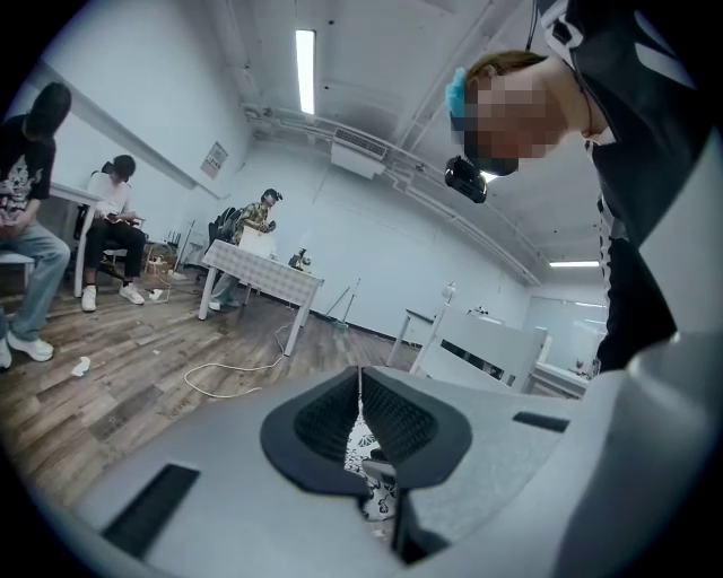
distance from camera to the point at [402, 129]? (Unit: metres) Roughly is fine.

2.1

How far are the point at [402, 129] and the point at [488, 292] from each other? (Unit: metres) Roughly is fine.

4.2

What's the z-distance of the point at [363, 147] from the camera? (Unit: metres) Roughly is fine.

2.3

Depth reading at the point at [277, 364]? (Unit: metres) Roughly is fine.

1.2

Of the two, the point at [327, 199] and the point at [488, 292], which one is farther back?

point at [488, 292]

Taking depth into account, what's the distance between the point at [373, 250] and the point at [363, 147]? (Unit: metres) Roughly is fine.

1.8

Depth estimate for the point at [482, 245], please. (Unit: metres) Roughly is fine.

3.5

